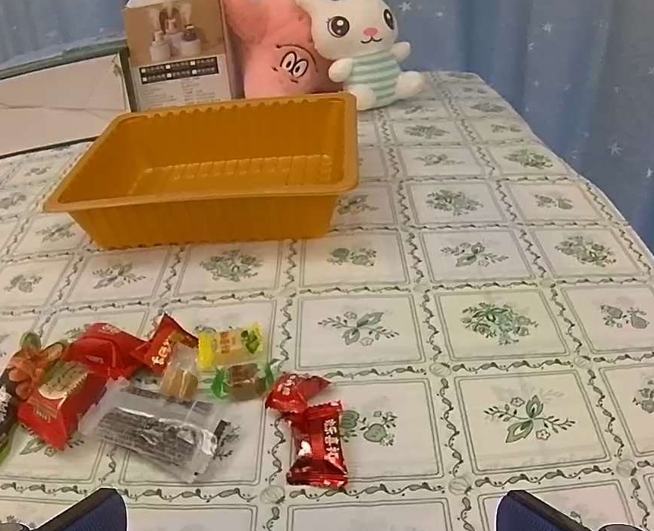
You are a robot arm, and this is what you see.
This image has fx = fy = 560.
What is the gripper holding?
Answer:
The gripper isn't holding anything.
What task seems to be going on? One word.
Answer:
Sorting
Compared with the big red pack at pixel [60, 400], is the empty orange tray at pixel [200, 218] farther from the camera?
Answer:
Yes
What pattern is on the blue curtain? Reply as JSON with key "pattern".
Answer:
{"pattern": "stars"}
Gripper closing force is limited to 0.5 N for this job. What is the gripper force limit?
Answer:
The gripper force limit is 0.5 N.
